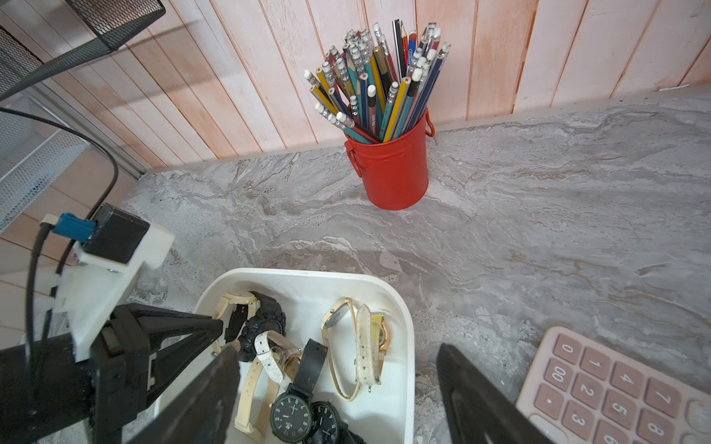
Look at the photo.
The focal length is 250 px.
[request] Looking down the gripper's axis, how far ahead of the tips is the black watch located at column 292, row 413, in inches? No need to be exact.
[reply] I'd say 3 inches.
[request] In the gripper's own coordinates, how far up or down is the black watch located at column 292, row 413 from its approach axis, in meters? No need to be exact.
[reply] It's 0.17 meters down in the gripper's frame.
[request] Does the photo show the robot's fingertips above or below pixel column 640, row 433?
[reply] The robot's fingertips appear above pixel column 640, row 433 in the photo.
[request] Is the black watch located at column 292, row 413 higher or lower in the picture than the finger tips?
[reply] In the picture, the black watch located at column 292, row 413 appears lower than the finger tips.
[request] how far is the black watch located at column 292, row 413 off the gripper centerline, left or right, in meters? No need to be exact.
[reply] About 0.05 meters to the left, I think.
